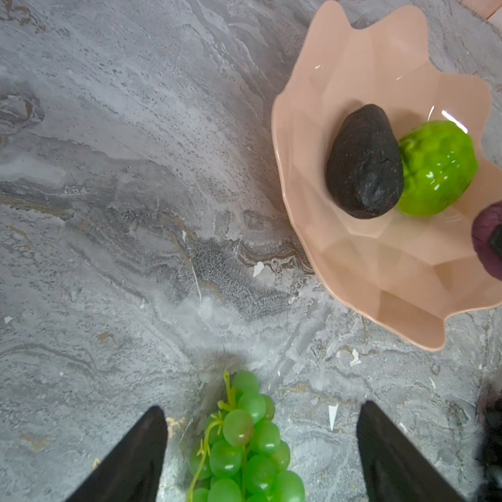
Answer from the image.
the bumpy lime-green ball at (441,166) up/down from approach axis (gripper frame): Up: 5.0cm.
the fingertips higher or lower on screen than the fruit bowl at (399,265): Lower.
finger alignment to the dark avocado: Right: 7.5cm / up: 5.2cm.
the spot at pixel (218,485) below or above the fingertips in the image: Below.
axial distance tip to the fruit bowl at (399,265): 16.4cm.
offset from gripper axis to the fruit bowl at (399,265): Right: 12.5cm / down: 3.5cm.
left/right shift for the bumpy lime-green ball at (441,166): Right: 13.3cm.
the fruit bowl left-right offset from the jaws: Right: 12.5cm.
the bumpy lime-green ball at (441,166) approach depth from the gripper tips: 15.2cm.
